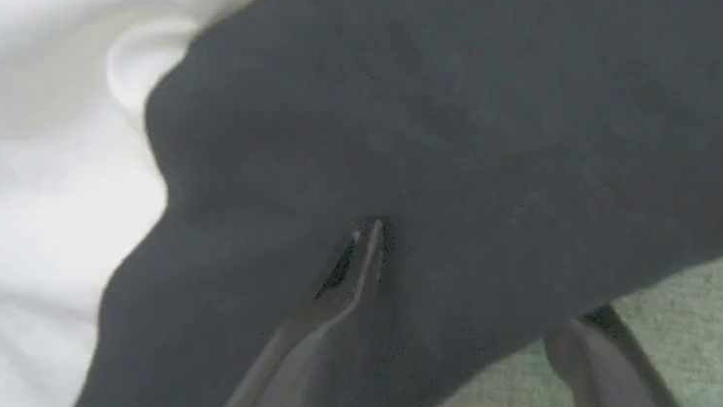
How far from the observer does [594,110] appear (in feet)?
0.287

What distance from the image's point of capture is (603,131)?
0.285 ft

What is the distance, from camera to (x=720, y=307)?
8.2 cm

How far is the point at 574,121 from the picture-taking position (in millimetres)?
89
